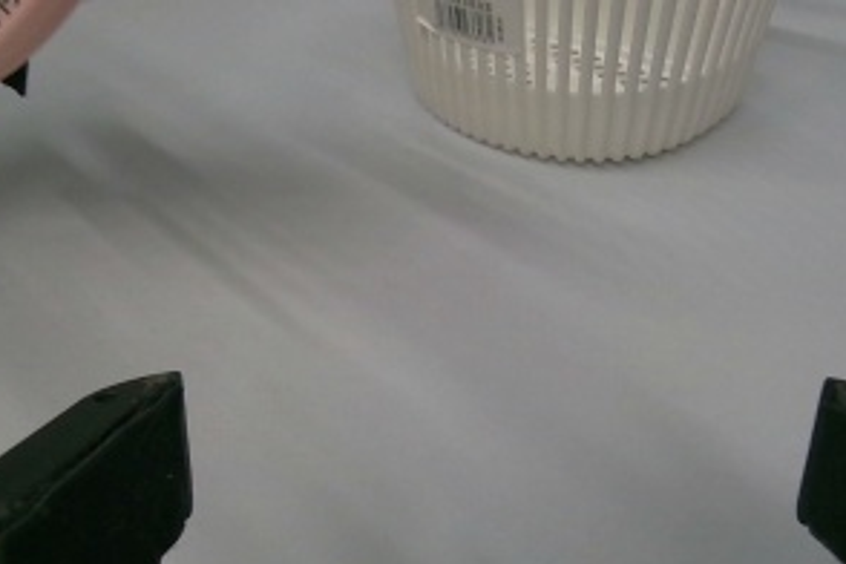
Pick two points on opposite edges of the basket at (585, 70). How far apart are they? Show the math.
Physical size ≈ 13.1 cm
Edge pixels: (412, 82), (746, 82)
Size in pixels = 746 - 412 = 334 px
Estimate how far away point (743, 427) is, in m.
0.164
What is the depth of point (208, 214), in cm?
25.3
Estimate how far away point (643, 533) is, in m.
0.150
